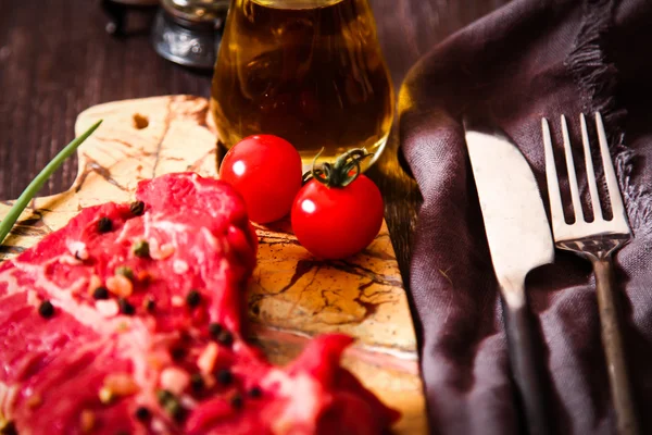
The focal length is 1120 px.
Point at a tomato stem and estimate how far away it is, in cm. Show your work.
Position in the image: (338, 169)
Edges: (303, 181), (371, 154)
Span in the image = √((371 - 303)² + (181 - 154)²) = 73 px
Actual span ≈ 2.3 cm
Depth = focal length × actual span / span in the image = 1120 × 2.3 / 73 = 35.3 cm
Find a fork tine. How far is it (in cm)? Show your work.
Position in the image: (552, 178)
Edges: (543, 117), (553, 232)
Span in the image = √((553 - 543)² + (232 - 117)²) = 115 px
Actual span ≈ 4.0 cm
Depth = focal length × actual span / span in the image = 1120 × 4.0 / 115 = 39.0 cm
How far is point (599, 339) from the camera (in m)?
0.35
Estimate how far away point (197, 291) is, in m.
0.33
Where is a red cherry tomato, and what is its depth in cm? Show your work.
Position in the image: (337, 218)
Edges: (293, 230), (381, 204)
Span in the image = √((381 - 293)² + (230 - 204)²) = 92 px
Actual span ≈ 3.0 cm
Depth = focal length × actual span / span in the image = 1120 × 3.0 / 92 = 36.5 cm
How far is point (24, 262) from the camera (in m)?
0.34
